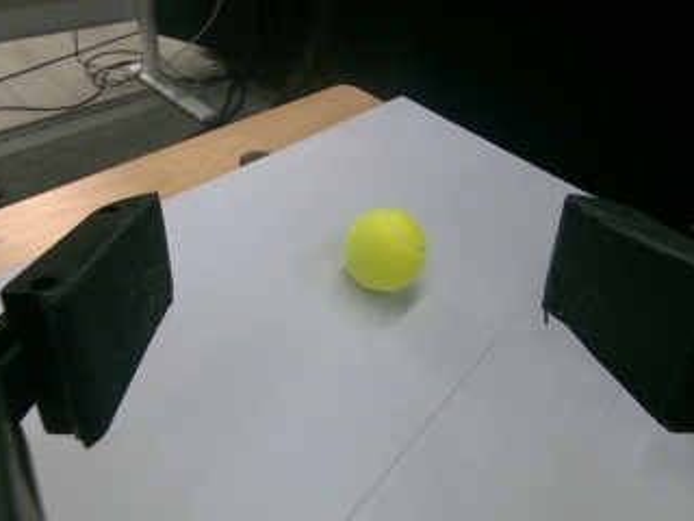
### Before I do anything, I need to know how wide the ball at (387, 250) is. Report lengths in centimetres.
6.4

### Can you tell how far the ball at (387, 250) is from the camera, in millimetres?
353

